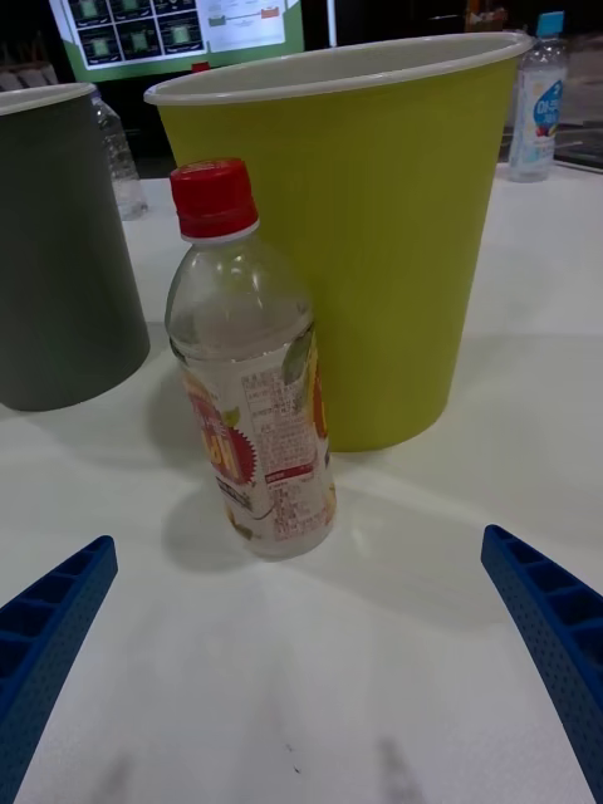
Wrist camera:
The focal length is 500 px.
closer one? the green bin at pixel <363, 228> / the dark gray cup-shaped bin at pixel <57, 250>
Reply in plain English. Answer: The nearer one is the green bin.
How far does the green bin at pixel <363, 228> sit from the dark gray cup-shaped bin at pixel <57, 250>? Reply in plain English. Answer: They're about 25.1 cm apart.
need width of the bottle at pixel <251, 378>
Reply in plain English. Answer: My estimate is 6.4 cm.
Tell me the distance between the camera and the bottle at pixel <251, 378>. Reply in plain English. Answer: 21.2 cm, roughly.
